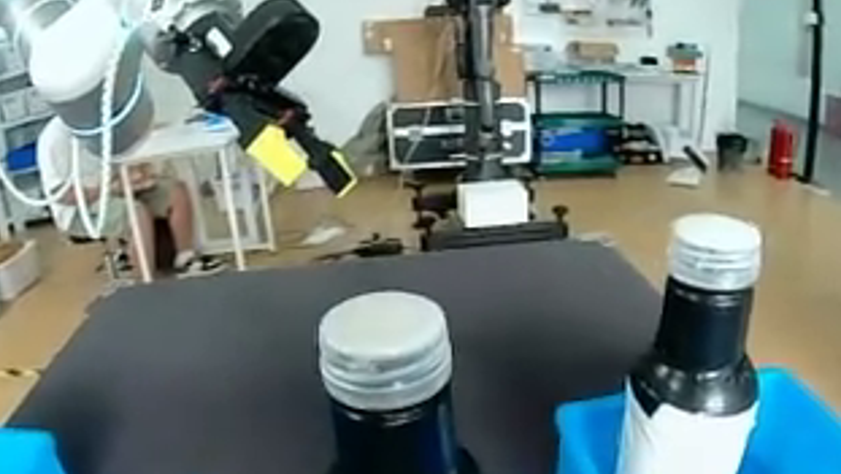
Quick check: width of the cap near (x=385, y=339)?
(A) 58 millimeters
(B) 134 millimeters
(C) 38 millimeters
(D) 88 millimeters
(C) 38 millimeters
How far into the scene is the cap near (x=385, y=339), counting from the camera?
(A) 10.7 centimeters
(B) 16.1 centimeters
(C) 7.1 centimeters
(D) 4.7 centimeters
(B) 16.1 centimeters
